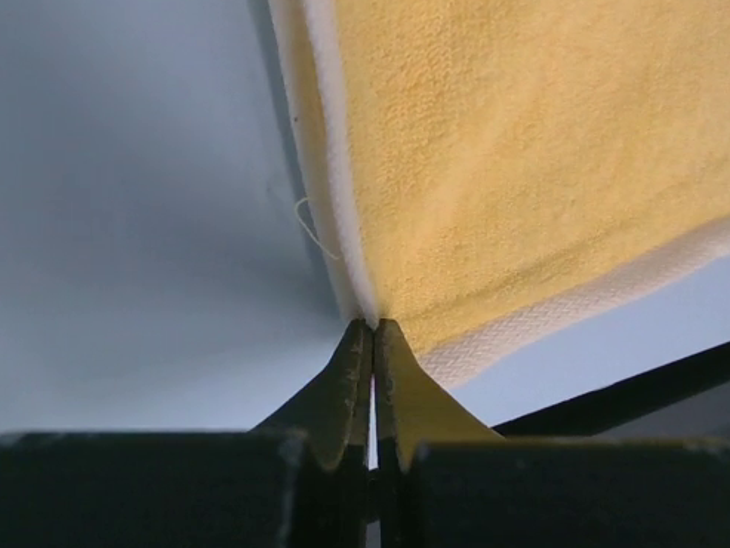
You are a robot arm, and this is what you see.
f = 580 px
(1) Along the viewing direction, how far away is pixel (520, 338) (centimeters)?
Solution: ~19.3 centimeters.
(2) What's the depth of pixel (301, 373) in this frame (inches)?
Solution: ~6.5 inches.
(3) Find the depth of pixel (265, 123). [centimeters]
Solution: ~12.2 centimeters.
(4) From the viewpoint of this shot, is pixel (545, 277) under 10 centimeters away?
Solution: No.
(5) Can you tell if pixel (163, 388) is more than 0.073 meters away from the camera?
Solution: Yes.
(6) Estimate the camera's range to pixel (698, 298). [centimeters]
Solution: ~23.5 centimeters.
